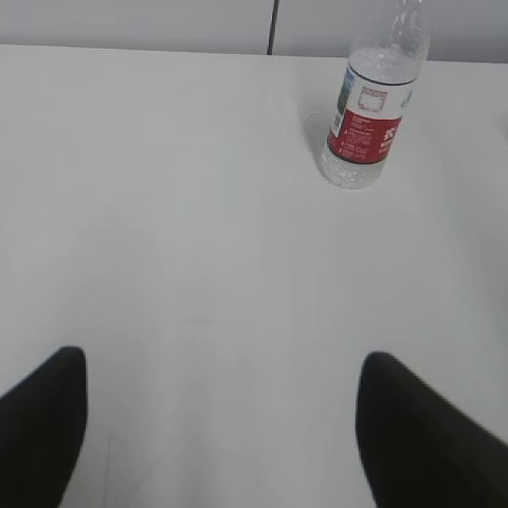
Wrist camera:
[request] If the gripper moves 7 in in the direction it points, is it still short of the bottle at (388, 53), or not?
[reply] Yes.
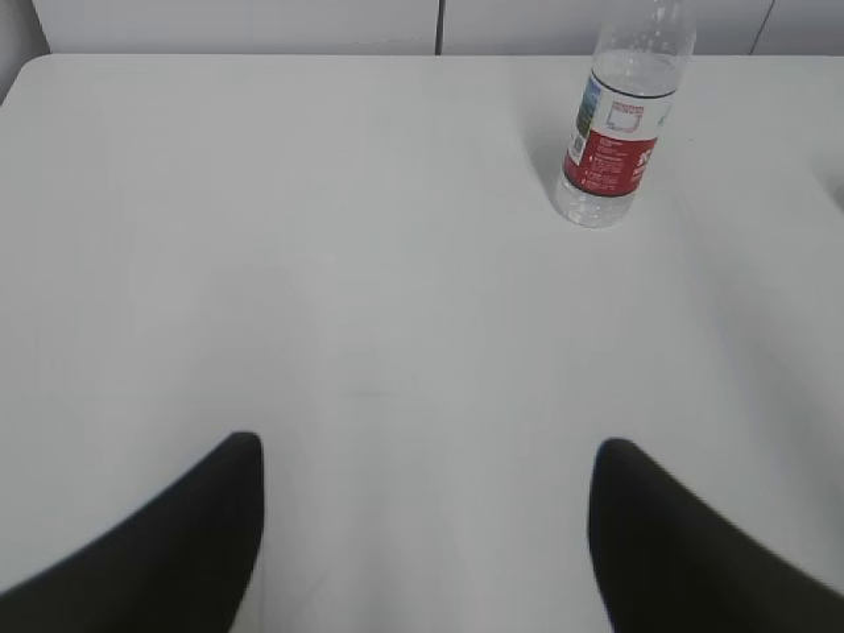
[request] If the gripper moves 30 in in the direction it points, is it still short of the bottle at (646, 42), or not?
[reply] No.
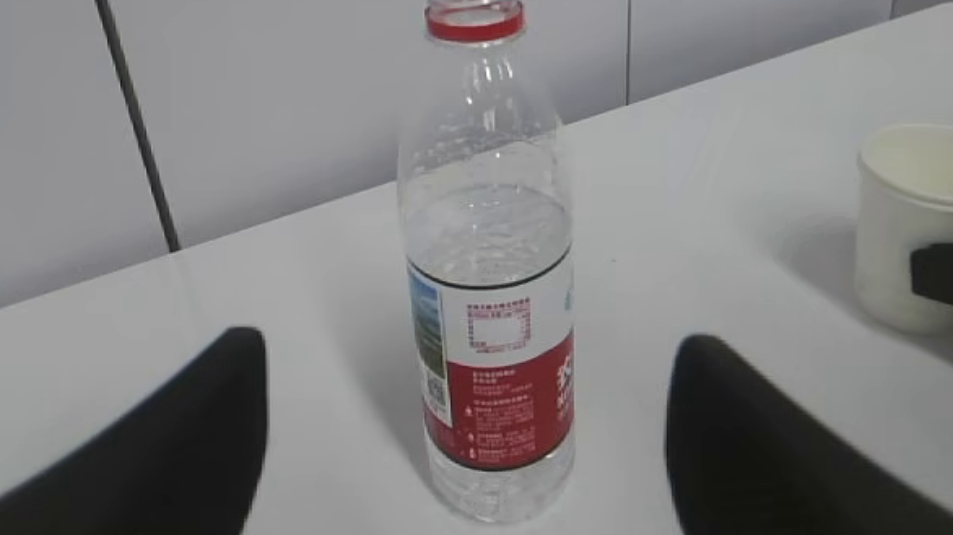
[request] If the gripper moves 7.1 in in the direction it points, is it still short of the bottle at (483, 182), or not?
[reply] No.
